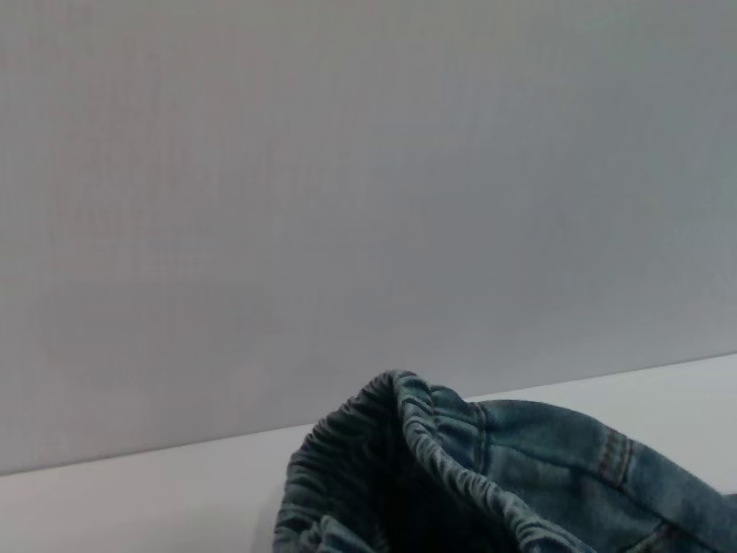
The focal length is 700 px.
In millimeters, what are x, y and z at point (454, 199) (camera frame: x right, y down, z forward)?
(48, -41, 359)

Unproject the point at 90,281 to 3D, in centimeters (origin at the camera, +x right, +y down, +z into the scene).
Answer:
(-12.6, 0.1, 32.9)

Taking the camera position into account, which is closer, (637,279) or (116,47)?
(116,47)

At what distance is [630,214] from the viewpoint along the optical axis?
0.399 metres

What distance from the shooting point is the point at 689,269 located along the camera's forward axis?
1.463 feet

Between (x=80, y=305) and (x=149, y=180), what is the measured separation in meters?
0.076

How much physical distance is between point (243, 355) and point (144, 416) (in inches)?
2.64

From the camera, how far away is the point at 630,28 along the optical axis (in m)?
0.321

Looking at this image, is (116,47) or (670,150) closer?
(116,47)

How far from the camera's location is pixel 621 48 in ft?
1.073

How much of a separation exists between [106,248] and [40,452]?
145mm

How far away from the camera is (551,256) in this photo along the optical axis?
405 millimetres

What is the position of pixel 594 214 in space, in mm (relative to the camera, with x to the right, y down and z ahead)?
(130, -36, 392)

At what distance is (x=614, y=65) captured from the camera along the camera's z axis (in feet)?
1.088

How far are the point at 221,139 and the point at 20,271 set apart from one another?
0.108 metres

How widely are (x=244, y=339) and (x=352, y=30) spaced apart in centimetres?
17.5

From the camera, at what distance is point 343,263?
366 millimetres

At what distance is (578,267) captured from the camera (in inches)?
16.46

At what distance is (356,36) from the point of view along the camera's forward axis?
28.9 centimetres

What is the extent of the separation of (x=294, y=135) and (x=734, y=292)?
1.094 ft

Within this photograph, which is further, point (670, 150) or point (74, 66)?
point (670, 150)
